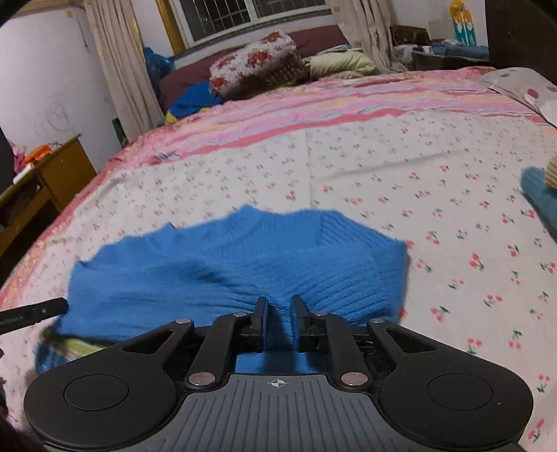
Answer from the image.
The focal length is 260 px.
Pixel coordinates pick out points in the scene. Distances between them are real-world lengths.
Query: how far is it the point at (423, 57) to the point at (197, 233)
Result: 166.7 cm
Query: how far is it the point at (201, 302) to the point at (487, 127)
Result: 53.7 cm
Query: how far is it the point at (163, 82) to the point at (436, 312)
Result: 242.2 cm
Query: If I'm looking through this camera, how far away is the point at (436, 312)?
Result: 14.5 cm
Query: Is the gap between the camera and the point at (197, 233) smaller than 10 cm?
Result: No
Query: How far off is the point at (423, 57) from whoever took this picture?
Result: 109.3 cm
